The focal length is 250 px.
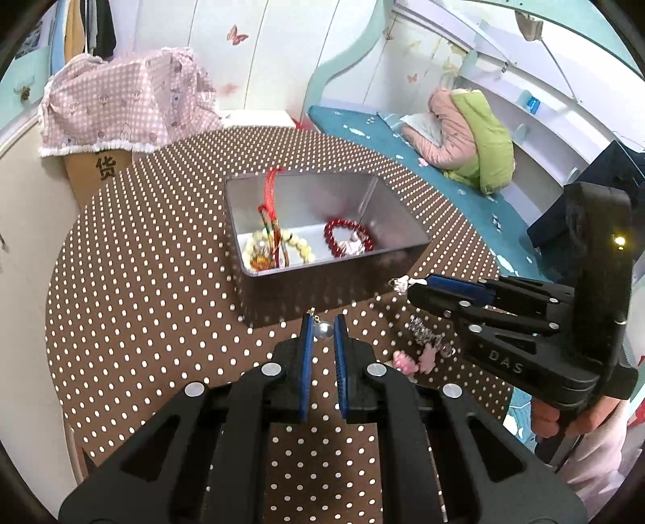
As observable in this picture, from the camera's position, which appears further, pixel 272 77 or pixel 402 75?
pixel 402 75

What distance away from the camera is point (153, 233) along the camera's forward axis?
0.656 ft

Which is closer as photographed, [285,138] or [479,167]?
[285,138]

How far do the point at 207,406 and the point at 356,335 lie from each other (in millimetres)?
144

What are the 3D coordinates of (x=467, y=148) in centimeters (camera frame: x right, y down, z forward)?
(75.4, -57.9, 103.4)

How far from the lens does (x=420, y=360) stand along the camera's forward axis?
0.180 metres

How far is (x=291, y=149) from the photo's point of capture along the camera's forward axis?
1.189 ft

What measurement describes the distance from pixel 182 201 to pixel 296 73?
1430 millimetres

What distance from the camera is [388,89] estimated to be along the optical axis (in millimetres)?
1394

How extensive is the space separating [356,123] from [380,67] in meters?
0.497

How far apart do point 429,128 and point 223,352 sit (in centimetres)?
152.1

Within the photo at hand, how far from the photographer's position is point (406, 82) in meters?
1.362

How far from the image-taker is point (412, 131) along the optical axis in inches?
50.91

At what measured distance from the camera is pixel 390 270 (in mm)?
185

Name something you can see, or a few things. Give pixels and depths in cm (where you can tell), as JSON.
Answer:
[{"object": "chain", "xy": [427, 335]}, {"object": "red cord", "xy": [271, 202]}, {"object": "red bead bracelet", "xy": [349, 238]}, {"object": "brown polka-dot cloth", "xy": [141, 282], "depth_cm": 16.7}, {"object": "small pearl earring", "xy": [325, 331], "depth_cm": 12.3}, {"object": "cream bead bracelet", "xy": [298, 246]}]

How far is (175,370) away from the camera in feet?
0.443

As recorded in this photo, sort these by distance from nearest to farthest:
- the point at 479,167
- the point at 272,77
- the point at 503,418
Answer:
1. the point at 503,418
2. the point at 479,167
3. the point at 272,77

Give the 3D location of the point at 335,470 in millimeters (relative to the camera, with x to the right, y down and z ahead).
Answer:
(8, 137, 117)
